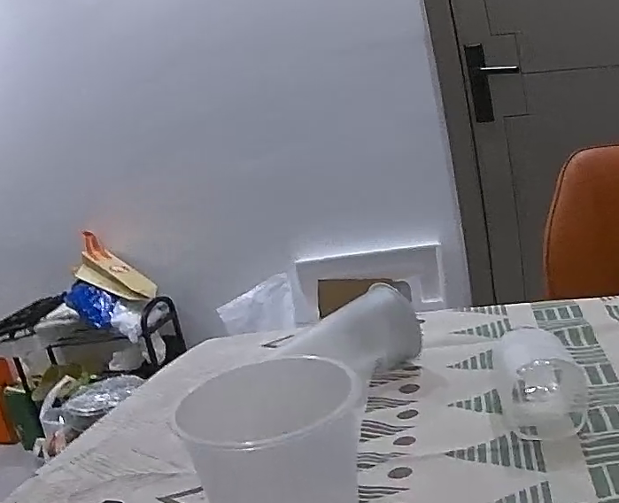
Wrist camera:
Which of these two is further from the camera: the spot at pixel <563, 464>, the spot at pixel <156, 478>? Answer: The spot at pixel <156, 478> is further.
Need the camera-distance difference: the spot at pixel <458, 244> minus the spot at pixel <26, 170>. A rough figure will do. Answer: Close to -0.3m.
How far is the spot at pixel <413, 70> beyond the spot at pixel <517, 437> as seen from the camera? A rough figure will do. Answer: 1.4m.
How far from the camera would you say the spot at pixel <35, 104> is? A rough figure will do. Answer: Close to 2.2m.
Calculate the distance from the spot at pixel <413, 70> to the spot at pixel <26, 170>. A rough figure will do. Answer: I'd say 1.4m.
